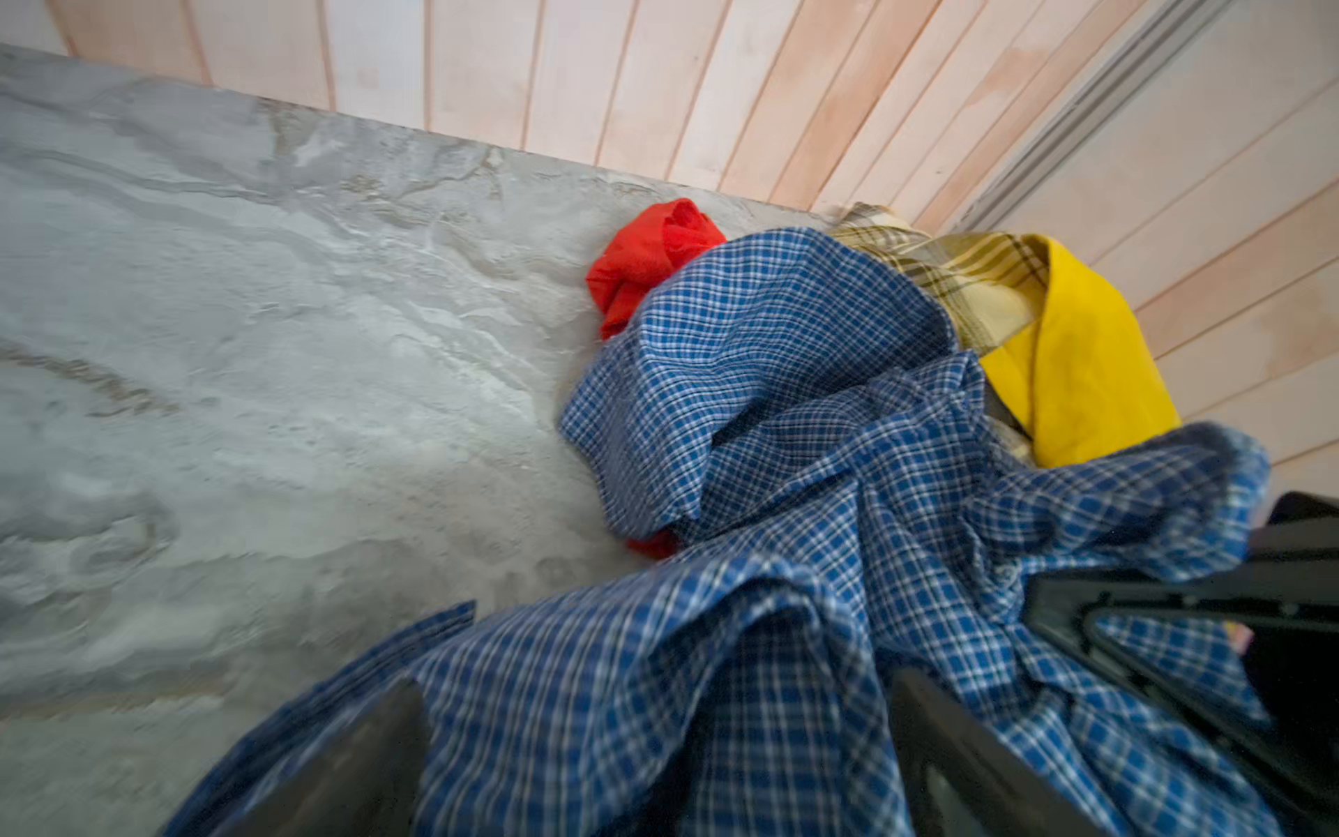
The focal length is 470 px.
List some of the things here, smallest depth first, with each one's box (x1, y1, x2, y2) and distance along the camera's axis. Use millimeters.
- yellow cloth: [833, 205, 1180, 467], 282 mm
- yellow plaid cloth: [829, 204, 1049, 355], 320 mm
- red cloth: [587, 199, 726, 339], 324 mm

